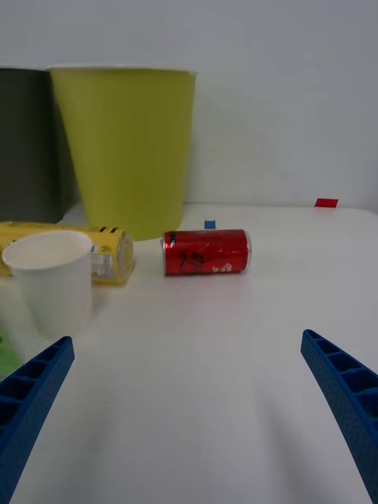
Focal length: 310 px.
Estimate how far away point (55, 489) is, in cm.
17.5
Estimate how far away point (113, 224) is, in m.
0.463
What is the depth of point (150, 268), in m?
0.397
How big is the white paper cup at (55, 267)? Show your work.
Physical size ≈ 9.5 cm
Edges: (38, 234), (85, 325)
Size in pixels = √((85 - 38)² + (325 - 234)²) = 102 px
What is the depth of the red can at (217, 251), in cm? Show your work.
Physical size ≈ 10.3 cm
Edges: (163, 253), (251, 250)
Size in pixels = √((251 - 163)² + (253 - 250)²) = 88 px
Depth = focal length · physical size / size in pixels = 310 · 10.3 / 88 = 36.3 cm
